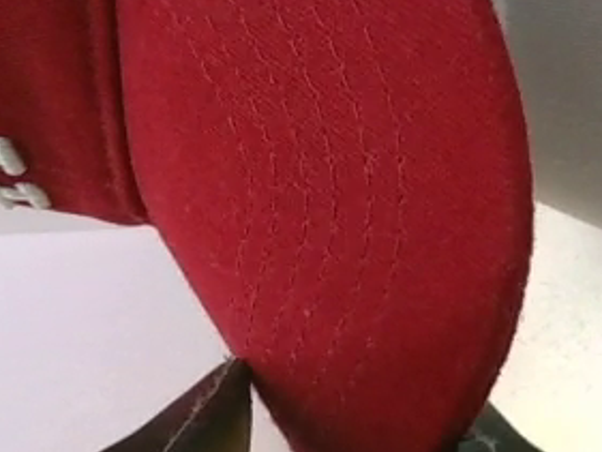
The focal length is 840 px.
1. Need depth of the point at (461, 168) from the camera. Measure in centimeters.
10.2
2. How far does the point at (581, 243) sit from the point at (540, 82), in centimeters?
20.9
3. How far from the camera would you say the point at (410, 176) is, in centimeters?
10.6
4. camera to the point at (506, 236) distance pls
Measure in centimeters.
10.1
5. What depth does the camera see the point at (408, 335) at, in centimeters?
11.3
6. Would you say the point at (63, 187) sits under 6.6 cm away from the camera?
no
